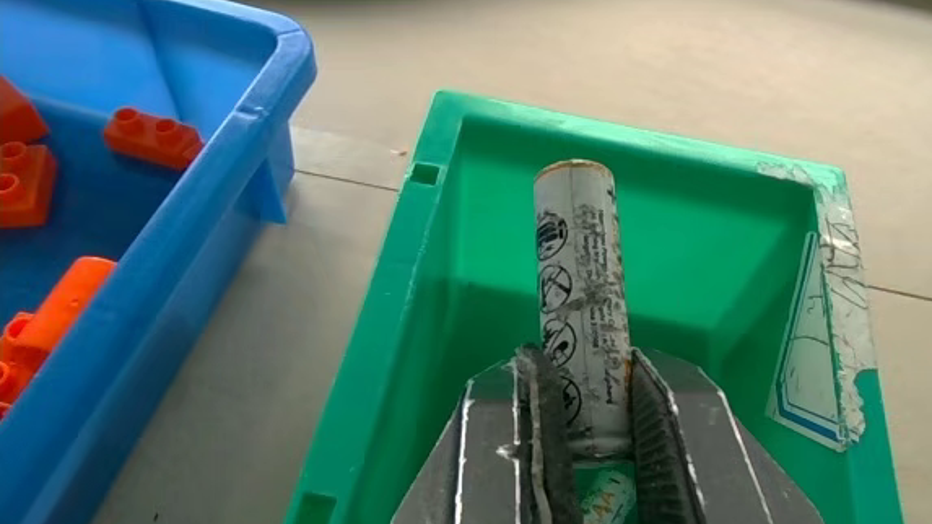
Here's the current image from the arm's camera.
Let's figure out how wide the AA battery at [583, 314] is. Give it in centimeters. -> 1.3 cm
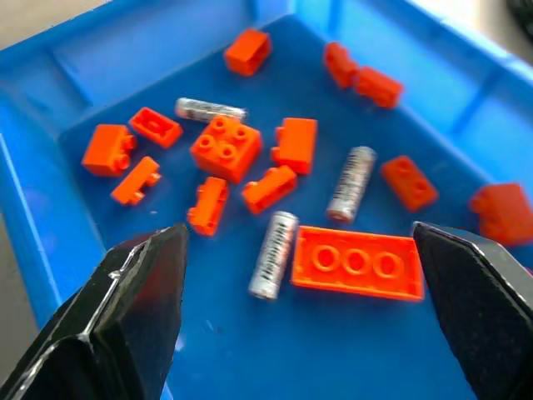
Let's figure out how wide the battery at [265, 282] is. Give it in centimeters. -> 1.3 cm
